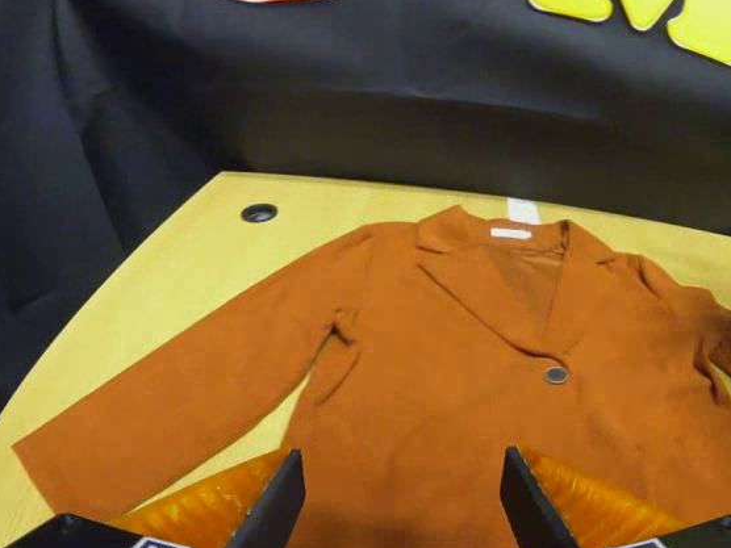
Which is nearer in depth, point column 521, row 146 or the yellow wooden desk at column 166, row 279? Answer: yellow wooden desk at column 166, row 279
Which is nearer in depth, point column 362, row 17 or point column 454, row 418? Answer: point column 454, row 418
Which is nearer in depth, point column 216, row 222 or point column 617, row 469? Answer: point column 617, row 469
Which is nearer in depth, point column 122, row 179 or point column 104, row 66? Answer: point column 104, row 66
